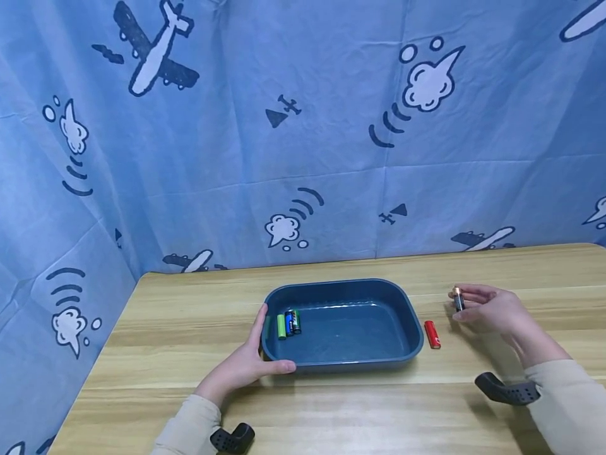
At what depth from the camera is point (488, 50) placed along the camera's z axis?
1.450ft

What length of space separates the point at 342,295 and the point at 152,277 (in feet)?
1.482

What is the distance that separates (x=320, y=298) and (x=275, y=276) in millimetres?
130

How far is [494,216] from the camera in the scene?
2.040 ft

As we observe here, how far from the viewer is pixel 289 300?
1.905 feet

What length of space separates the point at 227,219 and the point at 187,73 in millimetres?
293

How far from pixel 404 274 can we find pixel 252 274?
1.067 ft

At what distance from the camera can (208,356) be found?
0.527 meters

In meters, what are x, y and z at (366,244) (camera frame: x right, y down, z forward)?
(0.135, 0.041, 0.659)

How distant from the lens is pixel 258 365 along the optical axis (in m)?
0.427

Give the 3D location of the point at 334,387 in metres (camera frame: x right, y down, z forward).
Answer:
(0.047, 0.271, 0.467)

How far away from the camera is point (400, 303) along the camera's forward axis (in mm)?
525

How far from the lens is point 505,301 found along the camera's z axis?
458 millimetres

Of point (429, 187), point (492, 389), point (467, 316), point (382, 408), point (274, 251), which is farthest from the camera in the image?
point (274, 251)

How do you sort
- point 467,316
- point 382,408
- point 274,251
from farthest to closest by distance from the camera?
point 274,251
point 467,316
point 382,408

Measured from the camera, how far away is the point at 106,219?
1.848 feet

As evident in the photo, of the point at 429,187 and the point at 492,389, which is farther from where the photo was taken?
the point at 429,187

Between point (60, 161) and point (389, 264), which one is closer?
point (60, 161)

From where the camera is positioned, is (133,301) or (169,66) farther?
(133,301)

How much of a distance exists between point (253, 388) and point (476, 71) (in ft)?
2.053

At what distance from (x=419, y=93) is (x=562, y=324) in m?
0.475

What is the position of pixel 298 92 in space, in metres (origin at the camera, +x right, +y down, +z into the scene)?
(-0.008, -0.232, 0.470)

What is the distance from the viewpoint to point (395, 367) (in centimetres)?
48.4
